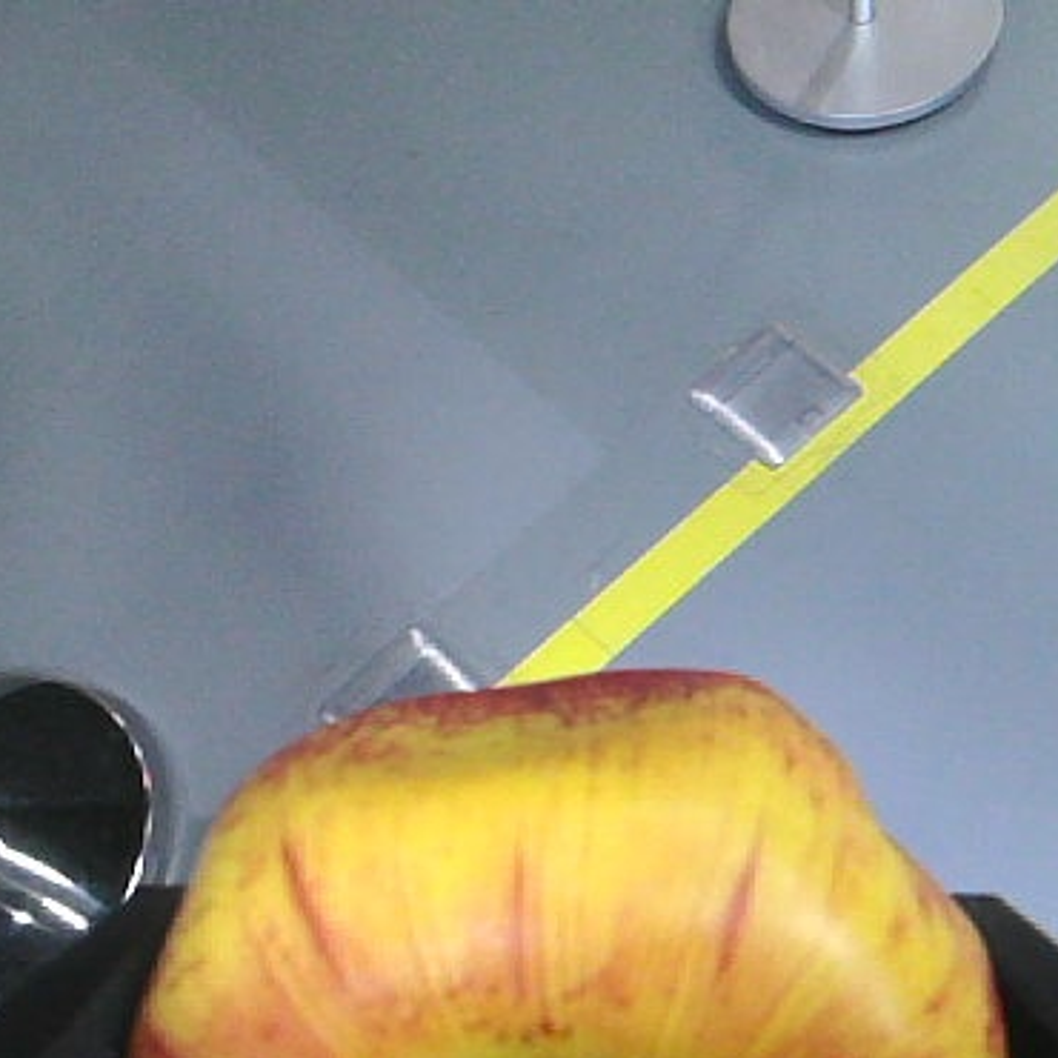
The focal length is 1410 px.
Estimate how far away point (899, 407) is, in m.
1.283
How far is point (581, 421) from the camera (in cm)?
132.1
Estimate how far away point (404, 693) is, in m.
1.219
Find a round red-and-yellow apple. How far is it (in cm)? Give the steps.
Pixel: (567, 1045)
Edges: (138, 1022), (999, 1022)
Apparent span = 999 - 138 = 861 px
Actual span ≈ 6.1 cm
Distance from the camera = focal length · actual span / apparent span = 1410 · 6.1 / 861 = 10.0 cm
